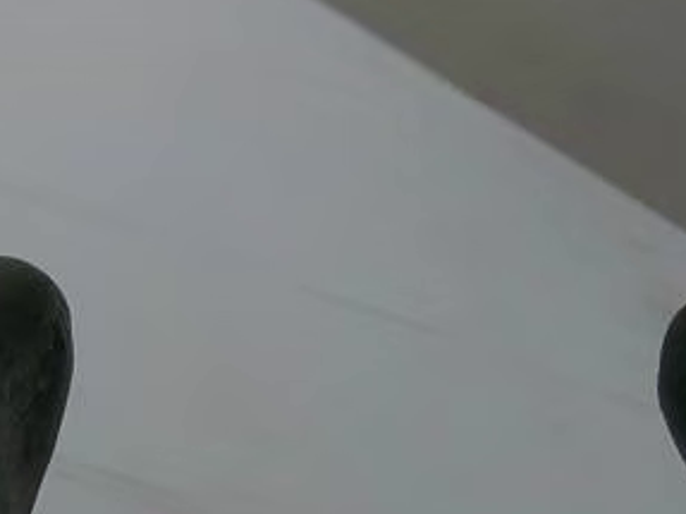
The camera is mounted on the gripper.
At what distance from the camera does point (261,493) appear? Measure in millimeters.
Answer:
Around 223 mm.
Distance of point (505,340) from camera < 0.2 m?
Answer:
No.
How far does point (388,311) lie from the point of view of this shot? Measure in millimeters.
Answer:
Around 319 mm.
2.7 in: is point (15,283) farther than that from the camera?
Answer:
Yes.
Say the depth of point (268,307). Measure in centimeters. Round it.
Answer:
Around 30 cm.
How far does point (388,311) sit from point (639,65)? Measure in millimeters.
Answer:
Around 619 mm.
